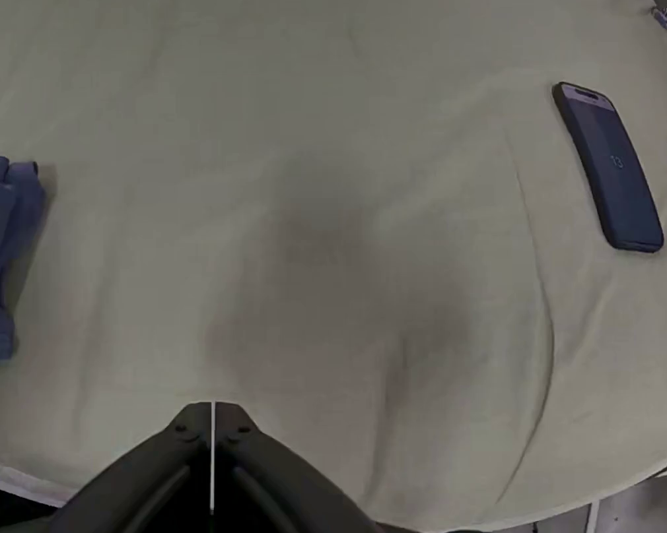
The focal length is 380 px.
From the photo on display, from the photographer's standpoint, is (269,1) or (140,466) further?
(269,1)

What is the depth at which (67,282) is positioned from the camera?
171 millimetres

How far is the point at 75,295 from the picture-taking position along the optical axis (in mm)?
169

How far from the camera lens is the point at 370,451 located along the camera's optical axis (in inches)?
6.60

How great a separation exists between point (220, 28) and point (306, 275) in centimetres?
22.5

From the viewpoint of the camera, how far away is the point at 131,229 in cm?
18.8

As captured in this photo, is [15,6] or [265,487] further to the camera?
[15,6]

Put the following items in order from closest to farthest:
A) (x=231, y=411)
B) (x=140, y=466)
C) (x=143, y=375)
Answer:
1. (x=140, y=466)
2. (x=231, y=411)
3. (x=143, y=375)

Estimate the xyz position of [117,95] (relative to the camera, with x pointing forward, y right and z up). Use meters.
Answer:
(0.222, -0.152, 0.127)

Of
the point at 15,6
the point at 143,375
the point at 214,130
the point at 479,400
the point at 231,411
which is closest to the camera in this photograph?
the point at 231,411

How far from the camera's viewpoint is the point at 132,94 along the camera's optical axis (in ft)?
0.732

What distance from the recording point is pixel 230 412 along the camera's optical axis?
0.313 feet

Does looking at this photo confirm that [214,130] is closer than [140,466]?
No

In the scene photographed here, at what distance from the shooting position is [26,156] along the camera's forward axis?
19.3cm

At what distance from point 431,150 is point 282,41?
0.143 m

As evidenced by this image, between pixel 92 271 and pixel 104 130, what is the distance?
0.105 m

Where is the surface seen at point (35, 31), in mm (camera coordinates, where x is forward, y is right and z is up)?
(245, -288, 248)

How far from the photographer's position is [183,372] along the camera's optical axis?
0.167m

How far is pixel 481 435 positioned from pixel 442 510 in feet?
0.136

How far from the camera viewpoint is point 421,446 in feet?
0.562

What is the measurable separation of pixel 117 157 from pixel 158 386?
0.479 feet

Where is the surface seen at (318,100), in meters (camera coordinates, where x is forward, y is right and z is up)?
(0.238, -0.006, 0.111)

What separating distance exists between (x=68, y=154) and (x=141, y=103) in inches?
2.52
